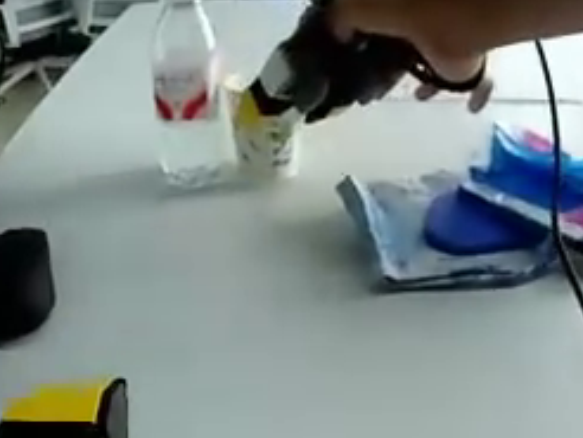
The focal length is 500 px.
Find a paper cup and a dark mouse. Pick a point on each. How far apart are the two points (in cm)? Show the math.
Paper cup: at (266, 143), depth ≈ 39.7 cm
Dark mouse: at (13, 273), depth ≈ 25.7 cm
Offset across the image ≈ 16.8 cm
Depth offset = 39.7 - 25.7 = 14.0 cm
Distance = sqrt(offset across the image^2 + depth offset^2) = sqrt(16.8^2 + 14.0^2) = 21.9 cm
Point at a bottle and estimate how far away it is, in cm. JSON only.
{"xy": [188, 60], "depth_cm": 35.6}
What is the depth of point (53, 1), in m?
2.177
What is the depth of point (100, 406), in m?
0.089
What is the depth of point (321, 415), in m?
0.237
